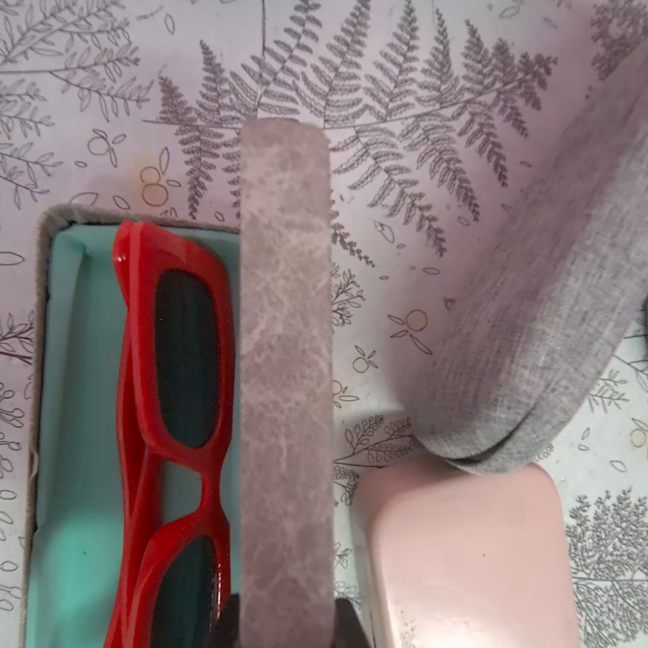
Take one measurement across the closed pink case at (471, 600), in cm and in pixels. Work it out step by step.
Physical size ≈ 6.9 cm
Edges: (371, 613), (573, 588)
Apparent size = √((573 − 371)² + (613 − 588)²) = 204 px
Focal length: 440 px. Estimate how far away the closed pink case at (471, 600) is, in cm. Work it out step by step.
Depth = focal length × physical size / apparent size = 440 × 6.9 / 204 = 14.9 cm
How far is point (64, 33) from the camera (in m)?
0.153
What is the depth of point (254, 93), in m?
0.161
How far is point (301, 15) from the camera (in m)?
0.164
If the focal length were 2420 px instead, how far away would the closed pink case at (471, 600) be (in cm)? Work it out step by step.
Depth = focal length × physical size / apparent size = 2420 × 6.9 / 204 = 81.9 cm
